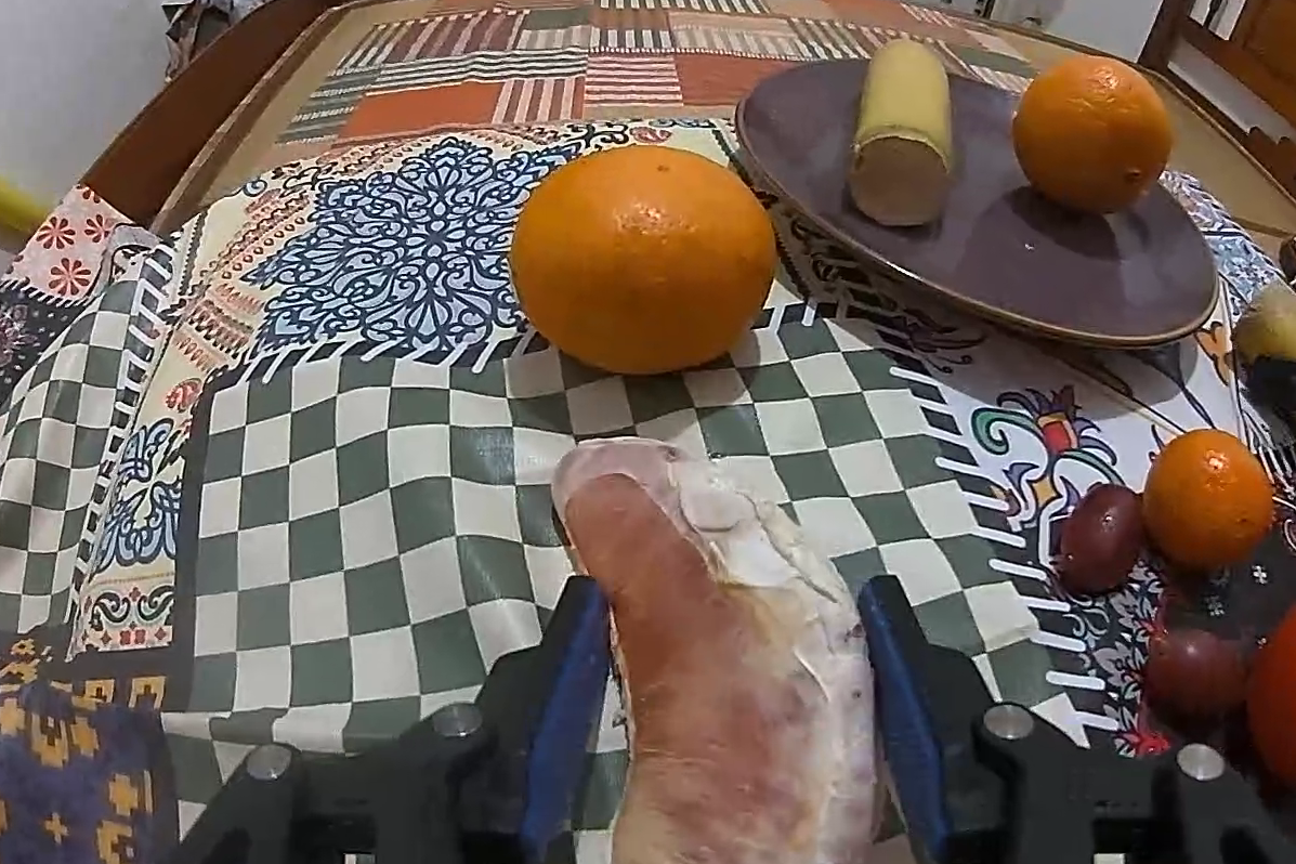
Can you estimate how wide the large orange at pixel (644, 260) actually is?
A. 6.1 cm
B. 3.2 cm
A. 6.1 cm
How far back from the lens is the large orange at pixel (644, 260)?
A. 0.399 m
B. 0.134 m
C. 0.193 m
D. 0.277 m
B. 0.134 m
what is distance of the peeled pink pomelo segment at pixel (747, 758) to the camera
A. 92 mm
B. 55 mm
A. 92 mm
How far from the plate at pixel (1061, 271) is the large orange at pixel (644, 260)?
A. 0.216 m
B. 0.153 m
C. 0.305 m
B. 0.153 m
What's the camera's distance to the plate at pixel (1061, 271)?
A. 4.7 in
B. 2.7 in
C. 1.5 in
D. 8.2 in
D. 8.2 in
